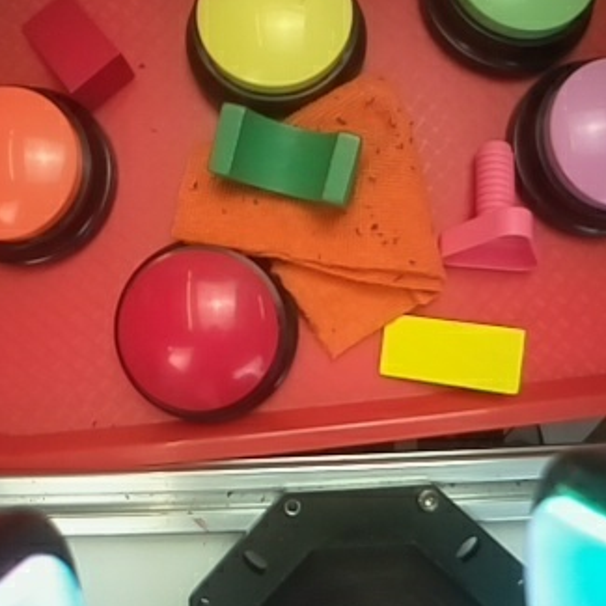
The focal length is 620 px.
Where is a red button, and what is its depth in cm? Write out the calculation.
Pixel: (202, 325)
Opposite edges: (116, 334), (295, 334)
Span in the image = 295 - 116 = 179 px
Physical span ~ 8.0 cm
Depth = focal length * physical span / span in the image = 620 * 8.0 / 179 = 27.7 cm
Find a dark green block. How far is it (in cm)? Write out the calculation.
Pixel: (286, 155)
Opposite edges: (215, 141), (354, 174)
Span in the image = sqrt((354 - 215)**2 + (174 - 141)**2) = 143 px
Physical span ~ 6.2 cm
Depth = focal length * physical span / span in the image = 620 * 6.2 / 143 = 26.9 cm
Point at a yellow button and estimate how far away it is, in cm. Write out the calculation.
Pixel: (278, 17)
Opposite edges: (194, 16), (353, 16)
Span in the image = 353 - 194 = 159 px
Physical span ~ 7.2 cm
Depth = focal length * physical span / span in the image = 620 * 7.2 / 159 = 28.1 cm
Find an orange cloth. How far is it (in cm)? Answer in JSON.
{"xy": [304, 243], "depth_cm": 28.4}
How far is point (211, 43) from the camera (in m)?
0.274
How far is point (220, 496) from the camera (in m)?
0.282
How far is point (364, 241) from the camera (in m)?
0.281
